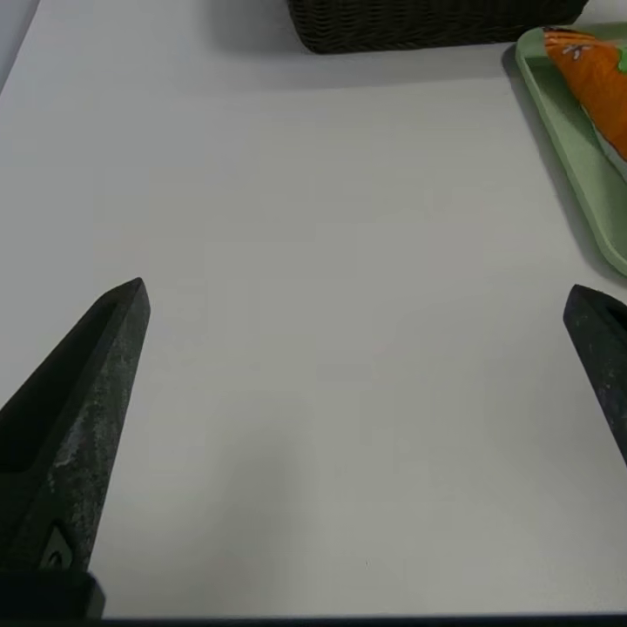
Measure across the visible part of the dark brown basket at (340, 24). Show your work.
Real size ≈ 20.1 cm
Edge pixels: (294, 26), (536, 26)
Size in the image = 536 − 294 = 242 px
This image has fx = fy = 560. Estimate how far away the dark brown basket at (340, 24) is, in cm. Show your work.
Depth = focal length × real size / size in the image = 560 × 20.1 / 242 = 46.5 cm
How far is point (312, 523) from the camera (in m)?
0.26
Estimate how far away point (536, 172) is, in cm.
38.3
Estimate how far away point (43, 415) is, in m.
0.09
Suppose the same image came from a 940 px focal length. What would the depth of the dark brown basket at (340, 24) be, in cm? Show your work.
Depth = focal length × real size / size in the image = 940 × 20.1 / 242 = 78.1 cm
